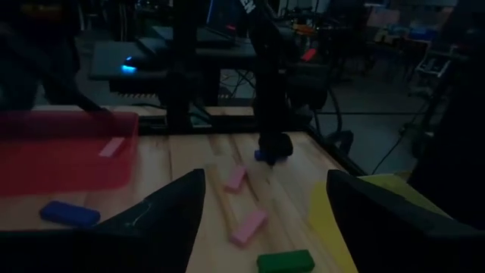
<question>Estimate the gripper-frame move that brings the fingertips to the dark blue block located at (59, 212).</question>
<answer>In gripper coordinates, the offset from the fingertips to the dark blue block located at (59, 212) is 27.5 cm to the left, 16.7 cm down and 19.2 cm forward.</answer>
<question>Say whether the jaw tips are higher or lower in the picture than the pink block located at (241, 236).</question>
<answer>In the picture, the jaw tips appear higher than the pink block located at (241, 236).</answer>
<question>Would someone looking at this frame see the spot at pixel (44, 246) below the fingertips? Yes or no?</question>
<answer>Yes.</answer>
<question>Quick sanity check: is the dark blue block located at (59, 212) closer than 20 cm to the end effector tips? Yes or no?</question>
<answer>no</answer>
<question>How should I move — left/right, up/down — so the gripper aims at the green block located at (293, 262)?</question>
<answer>It needs 5.5 cm to the right and 21.4 cm down.</answer>
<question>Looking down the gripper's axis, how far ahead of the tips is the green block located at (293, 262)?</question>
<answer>Around 15.2 cm to go.</answer>
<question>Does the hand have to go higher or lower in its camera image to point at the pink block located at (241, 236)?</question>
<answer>It has to go down to point at the pink block located at (241, 236).</answer>
